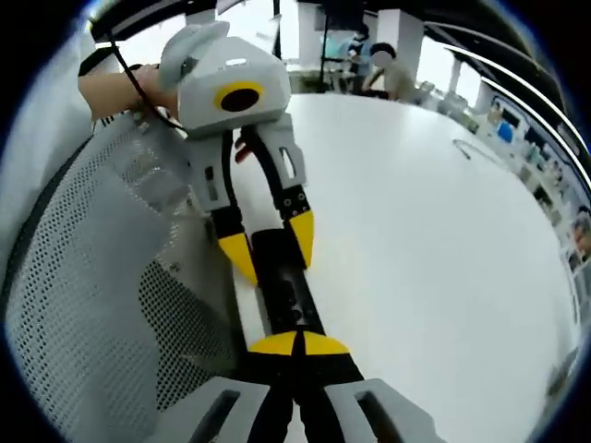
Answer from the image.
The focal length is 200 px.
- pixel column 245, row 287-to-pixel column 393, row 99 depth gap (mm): 1284
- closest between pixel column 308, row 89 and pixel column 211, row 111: pixel column 211, row 111
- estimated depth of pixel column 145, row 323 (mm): 123
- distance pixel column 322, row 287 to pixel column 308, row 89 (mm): 2429
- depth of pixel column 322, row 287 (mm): 162
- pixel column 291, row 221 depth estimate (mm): 144
